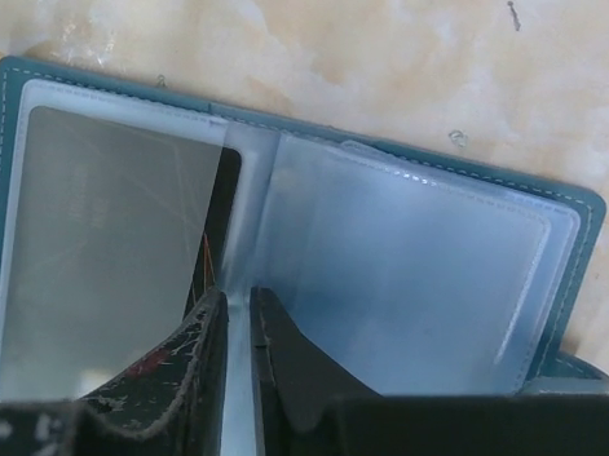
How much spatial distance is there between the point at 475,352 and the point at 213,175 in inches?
3.26

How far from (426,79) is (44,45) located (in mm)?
101

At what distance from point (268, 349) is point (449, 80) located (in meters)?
0.08

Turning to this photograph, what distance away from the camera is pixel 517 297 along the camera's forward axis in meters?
0.15

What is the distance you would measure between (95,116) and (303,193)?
0.06m

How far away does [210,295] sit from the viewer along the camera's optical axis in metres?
0.14

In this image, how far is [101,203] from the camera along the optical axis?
0.15m

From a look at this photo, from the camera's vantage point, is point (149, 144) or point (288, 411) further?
point (149, 144)

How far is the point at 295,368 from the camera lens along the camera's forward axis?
9.1 centimetres

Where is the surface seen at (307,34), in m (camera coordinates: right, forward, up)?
(0.000, 0.140, 0.049)

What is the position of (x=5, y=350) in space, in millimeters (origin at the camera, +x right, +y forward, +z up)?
(-87, 155, -36)

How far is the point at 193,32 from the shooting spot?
0.466 feet

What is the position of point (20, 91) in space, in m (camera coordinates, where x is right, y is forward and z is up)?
(-0.079, 0.147, 0.038)

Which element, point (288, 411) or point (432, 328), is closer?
point (288, 411)

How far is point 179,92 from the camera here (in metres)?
0.14

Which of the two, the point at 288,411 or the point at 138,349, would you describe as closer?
the point at 288,411

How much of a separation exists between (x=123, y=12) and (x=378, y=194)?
0.08 meters

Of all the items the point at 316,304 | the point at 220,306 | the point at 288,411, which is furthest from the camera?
the point at 316,304

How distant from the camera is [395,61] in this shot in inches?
5.54

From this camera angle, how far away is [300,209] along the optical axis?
14.7 cm

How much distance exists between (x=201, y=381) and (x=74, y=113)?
0.282 feet

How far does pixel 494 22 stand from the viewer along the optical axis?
0.14 metres

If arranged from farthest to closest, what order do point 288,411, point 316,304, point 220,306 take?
point 316,304 → point 220,306 → point 288,411
